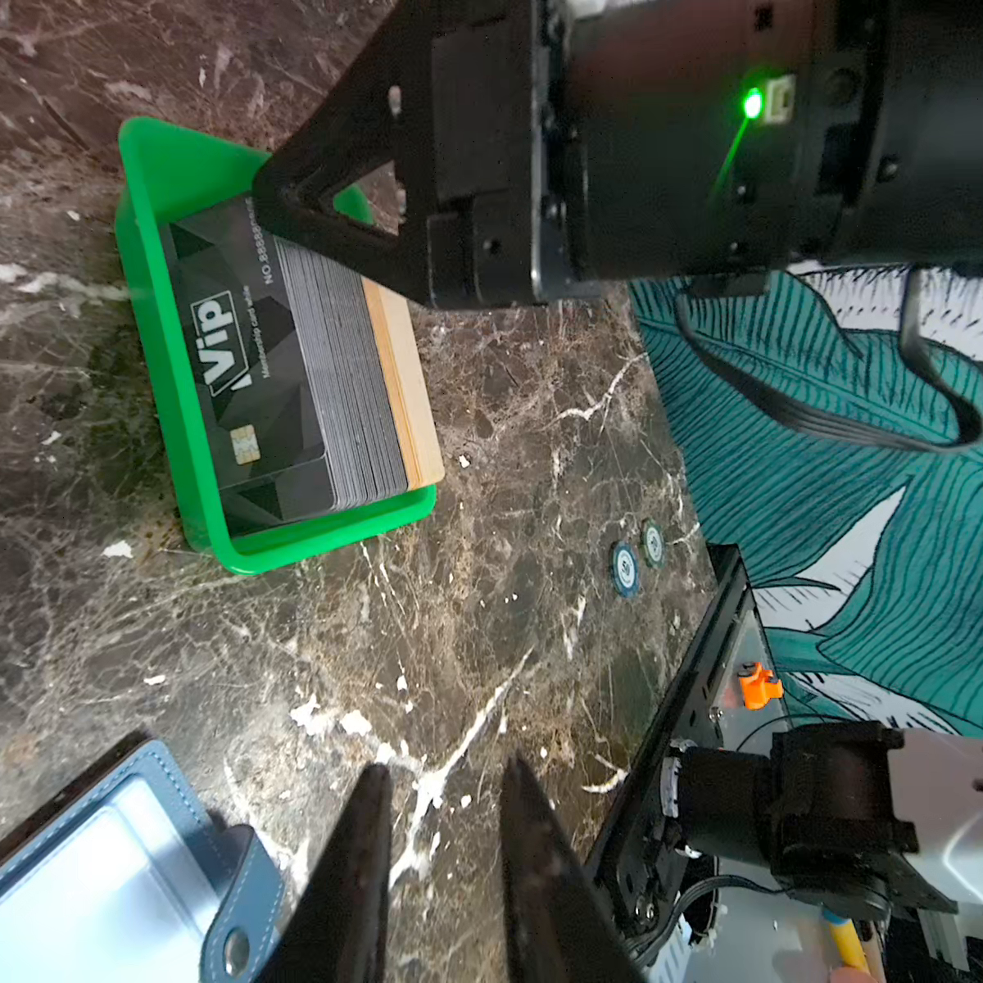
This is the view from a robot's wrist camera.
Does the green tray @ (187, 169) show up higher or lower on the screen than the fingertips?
higher
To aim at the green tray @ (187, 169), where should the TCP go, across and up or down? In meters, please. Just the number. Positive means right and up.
-0.08, +0.09
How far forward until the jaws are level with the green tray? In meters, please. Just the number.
0.14
